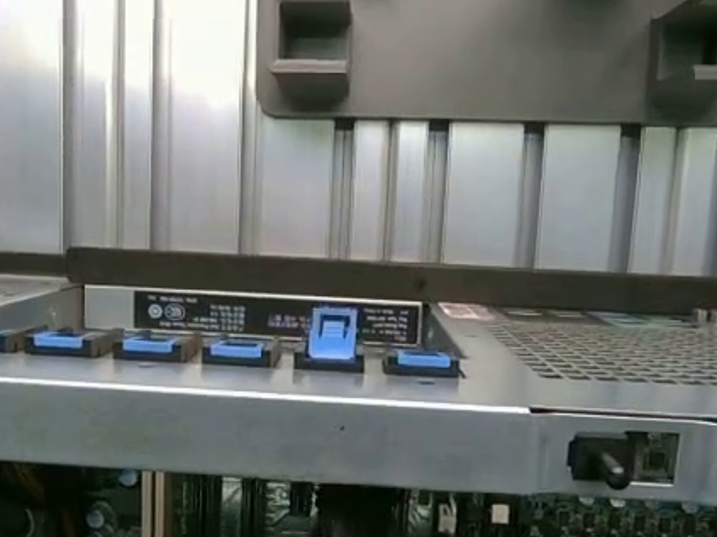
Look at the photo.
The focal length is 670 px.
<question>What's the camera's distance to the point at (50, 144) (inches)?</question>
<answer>Approx. 11.4 inches</answer>
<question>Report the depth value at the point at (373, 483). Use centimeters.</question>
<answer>Approx. 12.6 centimeters</answer>
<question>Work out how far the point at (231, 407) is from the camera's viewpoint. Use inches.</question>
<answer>Approx. 4.9 inches</answer>
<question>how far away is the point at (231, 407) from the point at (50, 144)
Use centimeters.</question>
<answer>Approx. 21.6 centimeters</answer>
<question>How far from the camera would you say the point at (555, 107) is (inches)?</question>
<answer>Approx. 11.2 inches</answer>
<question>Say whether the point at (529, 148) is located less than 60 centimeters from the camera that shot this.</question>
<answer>Yep</answer>
